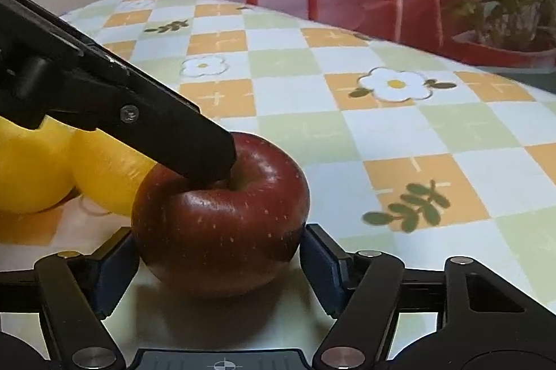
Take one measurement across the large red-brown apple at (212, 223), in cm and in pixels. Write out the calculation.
Physical span ~ 5.8 cm
Endpoints: (140, 253), (306, 185)
Span in the image = sqrt((306 - 140)**2 + (253 - 185)**2) = 179 px
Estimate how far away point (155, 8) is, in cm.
50.6
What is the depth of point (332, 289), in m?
0.10
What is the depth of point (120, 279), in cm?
11.6
